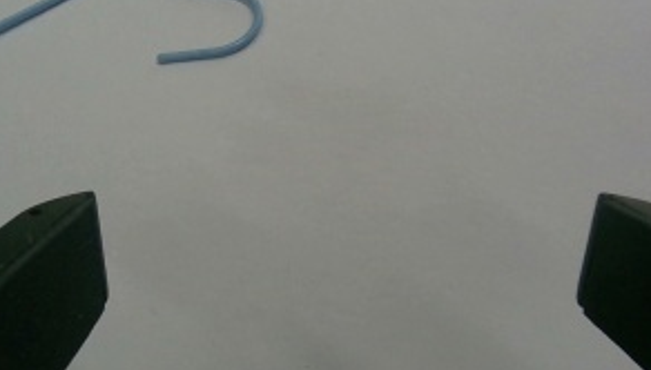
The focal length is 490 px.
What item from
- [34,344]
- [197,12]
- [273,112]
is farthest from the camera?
[197,12]

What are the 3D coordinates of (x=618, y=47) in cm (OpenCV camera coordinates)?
(14.0, -6.6, 24.1)

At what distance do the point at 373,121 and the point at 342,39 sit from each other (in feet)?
0.173

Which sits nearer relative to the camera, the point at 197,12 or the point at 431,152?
the point at 431,152

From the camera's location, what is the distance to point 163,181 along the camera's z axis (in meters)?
0.200

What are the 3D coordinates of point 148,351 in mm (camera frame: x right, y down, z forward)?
(-63, 59, 167)

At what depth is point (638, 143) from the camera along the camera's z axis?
0.702 ft

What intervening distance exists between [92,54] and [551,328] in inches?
9.28

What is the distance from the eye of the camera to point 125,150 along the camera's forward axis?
0.680 ft

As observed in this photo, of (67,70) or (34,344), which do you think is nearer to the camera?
(34,344)

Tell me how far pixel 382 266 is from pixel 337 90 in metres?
0.087

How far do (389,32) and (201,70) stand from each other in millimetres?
95

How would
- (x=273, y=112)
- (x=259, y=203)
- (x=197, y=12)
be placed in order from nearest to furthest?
1. (x=259, y=203)
2. (x=273, y=112)
3. (x=197, y=12)

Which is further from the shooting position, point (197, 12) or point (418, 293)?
point (197, 12)

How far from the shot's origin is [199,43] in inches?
9.44

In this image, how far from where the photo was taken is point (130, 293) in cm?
17.7

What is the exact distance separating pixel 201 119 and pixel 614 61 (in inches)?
7.68

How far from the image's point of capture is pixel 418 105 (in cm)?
22.2

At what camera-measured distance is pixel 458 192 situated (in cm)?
20.0

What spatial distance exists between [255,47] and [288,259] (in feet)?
0.368

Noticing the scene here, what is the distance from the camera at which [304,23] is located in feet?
0.812

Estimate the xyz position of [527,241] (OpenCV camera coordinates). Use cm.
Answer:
(7.7, 2.2, 19.1)

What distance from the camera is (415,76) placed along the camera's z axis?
23.0cm
